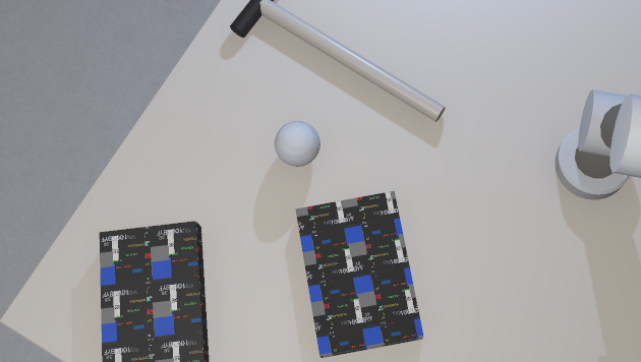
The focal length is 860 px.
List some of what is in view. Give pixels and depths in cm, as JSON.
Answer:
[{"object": "ball", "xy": [297, 143], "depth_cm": 114.7}, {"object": "book", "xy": [153, 300], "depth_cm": 112.9}, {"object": "hammer", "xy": [328, 45], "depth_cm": 122.5}]

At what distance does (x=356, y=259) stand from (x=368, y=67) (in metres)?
0.277

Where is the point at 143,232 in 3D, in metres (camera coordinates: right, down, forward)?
(-0.235, 0.069, 1.157)

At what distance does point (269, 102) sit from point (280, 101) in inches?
0.64

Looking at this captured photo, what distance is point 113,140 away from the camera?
221.9cm

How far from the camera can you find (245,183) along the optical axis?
120.1 centimetres

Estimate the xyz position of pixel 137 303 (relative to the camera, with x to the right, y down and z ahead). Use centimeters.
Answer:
(-23.8, 16.0, 113.0)

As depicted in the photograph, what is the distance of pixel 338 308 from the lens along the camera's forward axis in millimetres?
1115

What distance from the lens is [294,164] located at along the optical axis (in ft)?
3.825

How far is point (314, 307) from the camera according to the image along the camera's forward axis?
1118mm

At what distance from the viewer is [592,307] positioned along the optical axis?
111.6 cm

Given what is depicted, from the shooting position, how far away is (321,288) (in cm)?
112.4

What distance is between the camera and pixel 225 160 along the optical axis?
3.981 ft
